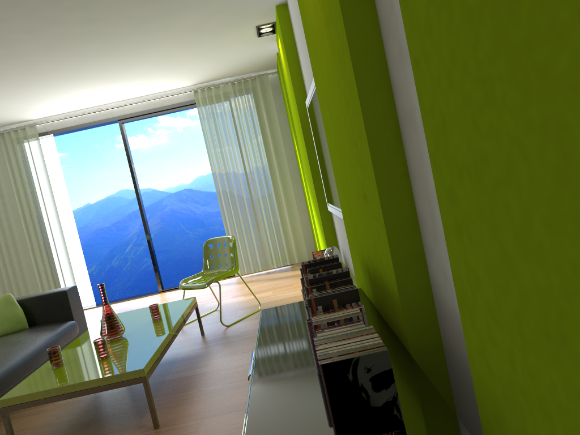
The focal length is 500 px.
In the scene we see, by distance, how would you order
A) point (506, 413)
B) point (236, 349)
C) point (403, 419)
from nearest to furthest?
point (506, 413) < point (403, 419) < point (236, 349)

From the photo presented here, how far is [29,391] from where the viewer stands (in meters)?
2.75

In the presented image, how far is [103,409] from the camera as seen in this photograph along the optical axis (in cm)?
319

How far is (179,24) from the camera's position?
4.21 meters

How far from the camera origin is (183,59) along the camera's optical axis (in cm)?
531

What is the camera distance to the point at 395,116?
1484mm

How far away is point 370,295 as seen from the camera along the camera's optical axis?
218 cm

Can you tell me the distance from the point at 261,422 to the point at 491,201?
898mm

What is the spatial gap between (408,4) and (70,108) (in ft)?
20.9

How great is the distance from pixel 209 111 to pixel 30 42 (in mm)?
2907

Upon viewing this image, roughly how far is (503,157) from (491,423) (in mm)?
534

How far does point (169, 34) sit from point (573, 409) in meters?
4.46

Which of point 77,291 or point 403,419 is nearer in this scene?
point 403,419

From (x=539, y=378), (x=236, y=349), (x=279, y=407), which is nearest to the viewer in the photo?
(x=539, y=378)

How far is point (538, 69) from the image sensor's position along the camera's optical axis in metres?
0.51

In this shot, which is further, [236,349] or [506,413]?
[236,349]

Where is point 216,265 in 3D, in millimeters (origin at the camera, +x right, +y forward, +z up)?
(-738, 5017, -478)

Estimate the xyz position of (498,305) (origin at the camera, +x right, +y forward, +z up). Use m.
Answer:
(0.31, 0.75, -0.13)

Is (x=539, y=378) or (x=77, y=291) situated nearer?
(x=539, y=378)

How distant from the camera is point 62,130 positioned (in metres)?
6.75

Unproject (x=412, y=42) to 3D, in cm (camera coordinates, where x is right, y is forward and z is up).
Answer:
(21, 88, 31)

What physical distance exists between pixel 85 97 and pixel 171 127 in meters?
6.97

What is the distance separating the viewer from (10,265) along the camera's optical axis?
6.77 m
